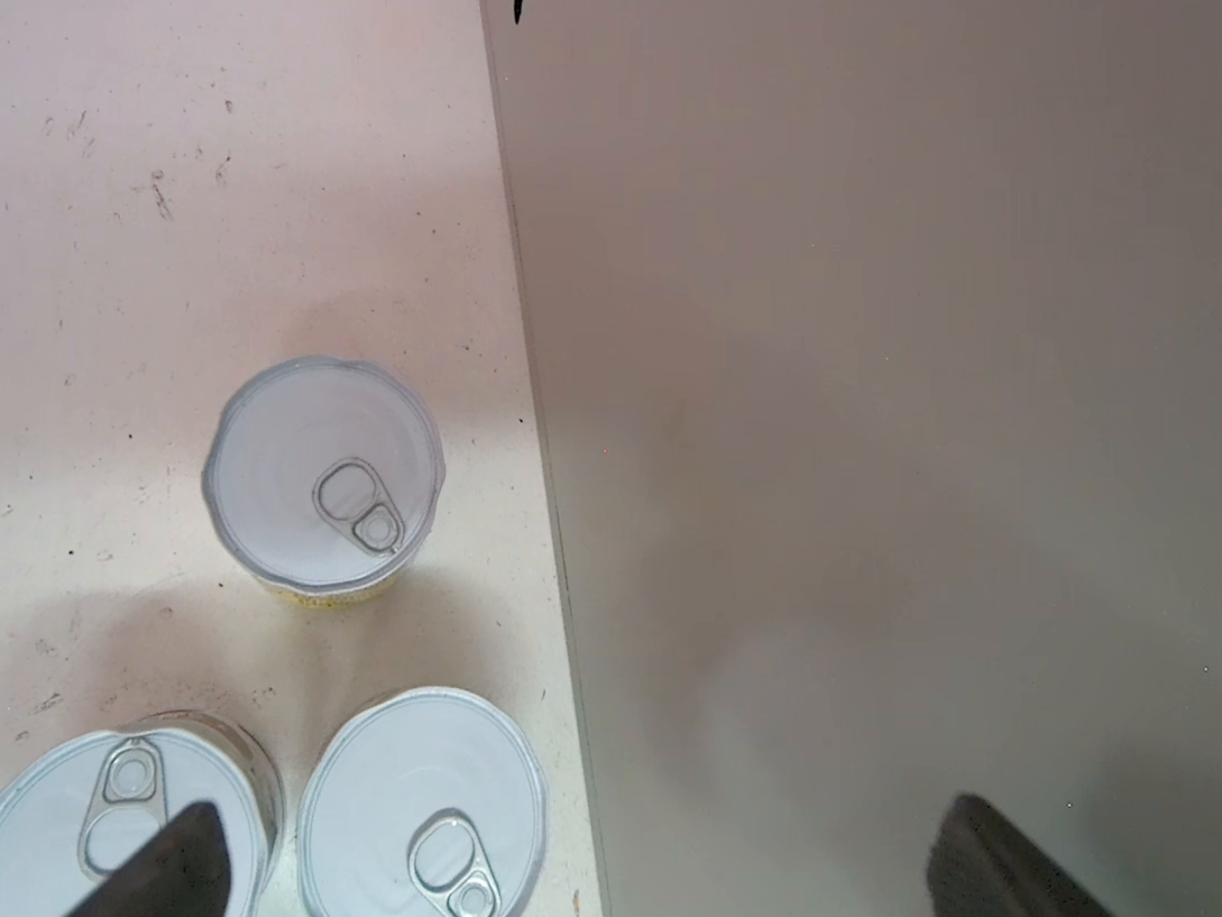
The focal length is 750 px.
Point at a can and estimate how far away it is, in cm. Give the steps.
Pixel: (328, 448)
Edges: (213, 443), (433, 514)
Apparent size = √((433 - 213)² + (514 - 443)²) = 231 px
Actual size ≈ 7.2 cm
Distance from the camera = focal length × actual size / apparent size = 750 × 7.2 / 231 = 23.4 cm
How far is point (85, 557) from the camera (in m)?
0.272
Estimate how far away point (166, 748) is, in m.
0.212
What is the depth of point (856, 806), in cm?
13.8
